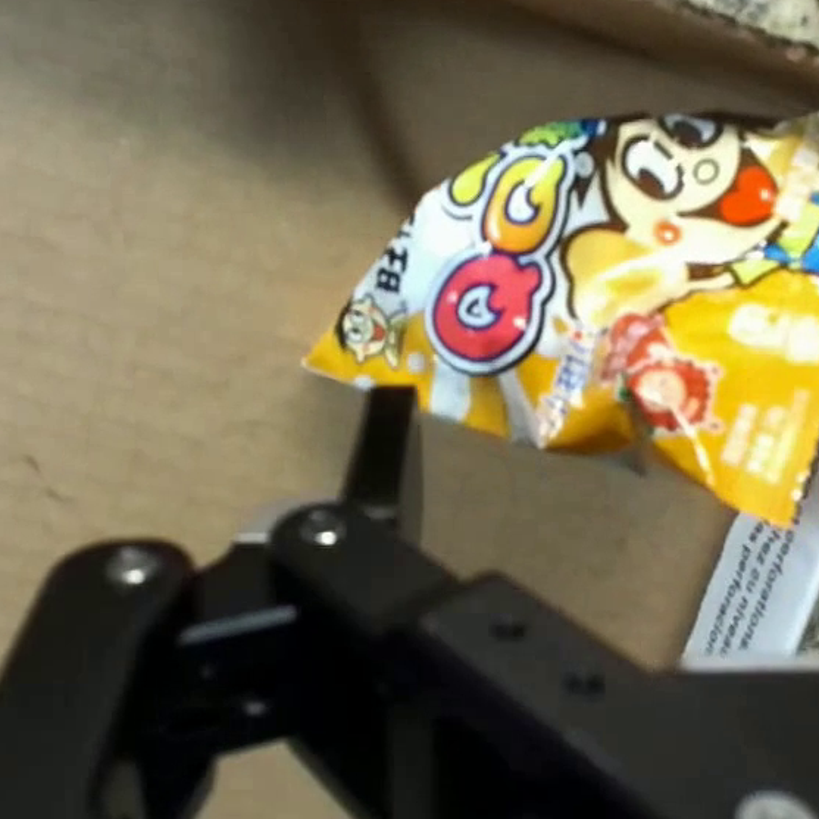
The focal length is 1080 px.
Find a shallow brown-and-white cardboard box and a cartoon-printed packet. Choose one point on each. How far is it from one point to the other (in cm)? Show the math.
Shallow brown-and-white cardboard box: at (24, 118), depth ≈ 20.8 cm
Cartoon-printed packet: at (606, 294), depth ≈ 18.1 cm
Offset in the image plane ≈ 11.6 cm
Depth offset = 20.8 − 18.1 = 2.7 cm
Straight-line distance = √(offset in the image plane² + depth offset²) = √(11.6² + 2.7²) = 11.9 cm
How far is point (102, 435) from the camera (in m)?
0.223
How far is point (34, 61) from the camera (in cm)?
20.7
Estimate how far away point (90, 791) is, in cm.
8.0
